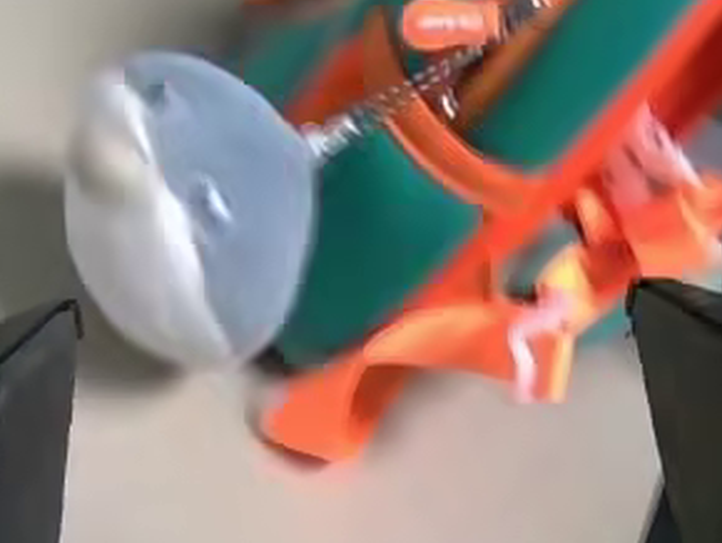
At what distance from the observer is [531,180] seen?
28.2 cm

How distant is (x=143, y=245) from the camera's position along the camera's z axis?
229 millimetres

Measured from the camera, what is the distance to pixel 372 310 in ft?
0.986

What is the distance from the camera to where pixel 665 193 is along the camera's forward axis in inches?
13.12

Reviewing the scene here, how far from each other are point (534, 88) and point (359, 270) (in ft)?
0.237

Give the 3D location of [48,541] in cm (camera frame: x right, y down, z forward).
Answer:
(-3.7, 3.2, 11.2)

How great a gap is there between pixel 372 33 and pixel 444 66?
2.6 cm

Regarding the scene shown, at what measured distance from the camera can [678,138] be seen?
34.2 centimetres

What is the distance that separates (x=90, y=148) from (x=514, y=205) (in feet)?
0.397

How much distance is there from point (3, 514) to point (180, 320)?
140mm

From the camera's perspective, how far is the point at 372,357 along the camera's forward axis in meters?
0.304

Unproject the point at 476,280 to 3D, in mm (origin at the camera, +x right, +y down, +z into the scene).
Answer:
(34, 3, 298)

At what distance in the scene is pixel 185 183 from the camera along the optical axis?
23.2cm

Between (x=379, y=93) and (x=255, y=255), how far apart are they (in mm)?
64

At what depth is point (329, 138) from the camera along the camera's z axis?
0.911 feet

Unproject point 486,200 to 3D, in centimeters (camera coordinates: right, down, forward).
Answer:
(3.4, -2.0, 27.8)

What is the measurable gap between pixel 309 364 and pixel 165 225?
109mm

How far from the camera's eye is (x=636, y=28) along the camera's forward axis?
26.5 cm
